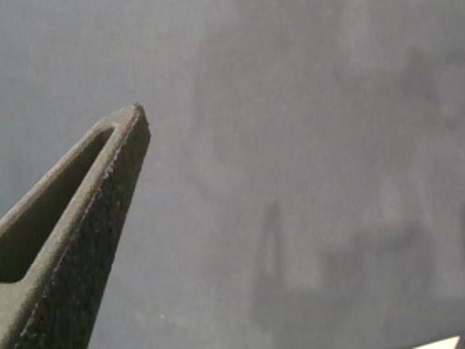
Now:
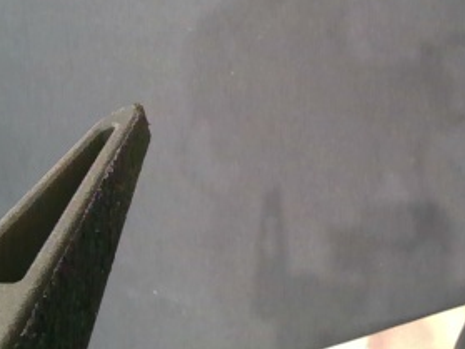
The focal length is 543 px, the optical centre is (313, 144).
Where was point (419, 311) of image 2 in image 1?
[413, 340]
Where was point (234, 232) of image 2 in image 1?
[239, 261]
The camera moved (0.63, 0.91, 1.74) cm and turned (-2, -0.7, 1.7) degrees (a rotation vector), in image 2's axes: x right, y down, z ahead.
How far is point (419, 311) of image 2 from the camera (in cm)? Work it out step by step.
In image 1: (413, 340)
Lens distortion: small
Corrected for the turn = (413, 340) rotated by (2, 0.7, -1.7) degrees = (424, 316)
Parallax in x = 424 - 419 = 5 px, too small to triangulate
Depth ≈ 27.4 cm
